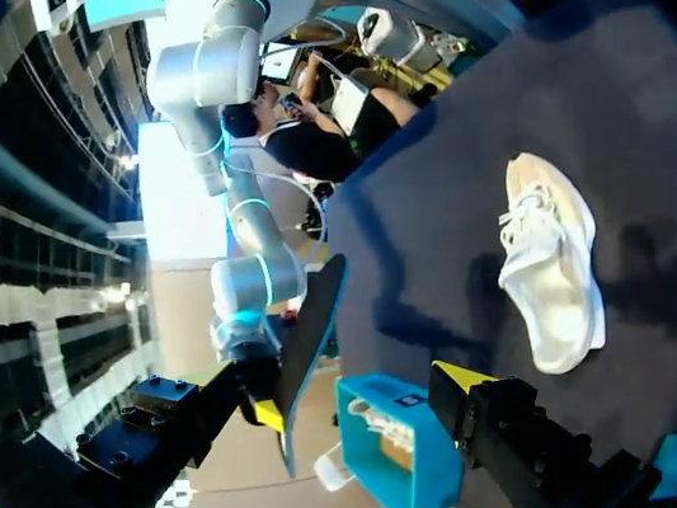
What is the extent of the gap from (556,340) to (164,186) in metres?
2.01

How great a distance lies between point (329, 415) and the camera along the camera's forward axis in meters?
2.46

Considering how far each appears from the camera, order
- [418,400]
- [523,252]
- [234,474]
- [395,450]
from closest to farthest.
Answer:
[523,252] < [418,400] < [395,450] < [234,474]

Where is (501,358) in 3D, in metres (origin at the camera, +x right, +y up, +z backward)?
(0.277, -0.175, -0.371)

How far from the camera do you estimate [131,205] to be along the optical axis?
575.6 centimetres

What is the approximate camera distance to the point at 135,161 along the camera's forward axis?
18.055ft

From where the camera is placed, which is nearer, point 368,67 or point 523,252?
point 523,252

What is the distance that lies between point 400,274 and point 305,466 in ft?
7.77

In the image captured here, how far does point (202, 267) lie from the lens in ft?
6.84

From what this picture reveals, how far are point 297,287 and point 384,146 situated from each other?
459mm

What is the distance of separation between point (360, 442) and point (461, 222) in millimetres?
700

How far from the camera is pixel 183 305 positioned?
2030mm

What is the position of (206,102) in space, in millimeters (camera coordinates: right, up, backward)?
(-205, 241, -336)

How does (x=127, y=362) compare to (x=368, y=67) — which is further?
(x=127, y=362)

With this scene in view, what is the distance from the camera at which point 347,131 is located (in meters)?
1.29

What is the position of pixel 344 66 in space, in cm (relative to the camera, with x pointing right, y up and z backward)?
(6.5, 174.2, -205.5)

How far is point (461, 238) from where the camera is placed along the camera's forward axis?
1.538 ft

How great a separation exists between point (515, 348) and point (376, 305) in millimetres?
455

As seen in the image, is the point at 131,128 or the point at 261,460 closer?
the point at 261,460

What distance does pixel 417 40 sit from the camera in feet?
3.90

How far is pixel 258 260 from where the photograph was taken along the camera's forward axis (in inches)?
19.89

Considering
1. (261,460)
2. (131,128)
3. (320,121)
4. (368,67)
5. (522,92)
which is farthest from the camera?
(131,128)

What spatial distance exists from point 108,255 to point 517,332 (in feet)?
26.82
